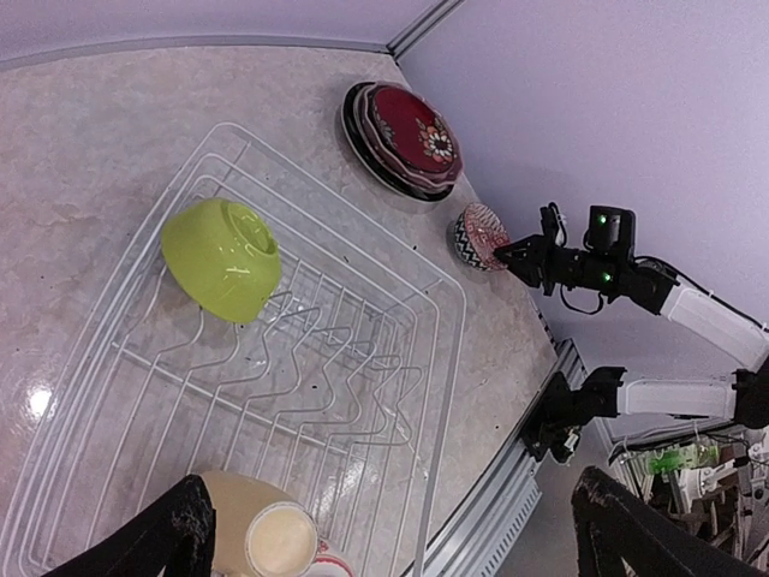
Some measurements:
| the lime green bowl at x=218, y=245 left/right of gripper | Left. |
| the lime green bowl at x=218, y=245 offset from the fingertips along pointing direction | 21.3 centimeters. |
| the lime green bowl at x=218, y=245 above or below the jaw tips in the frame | Above. |
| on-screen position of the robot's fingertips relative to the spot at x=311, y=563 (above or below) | Above. |
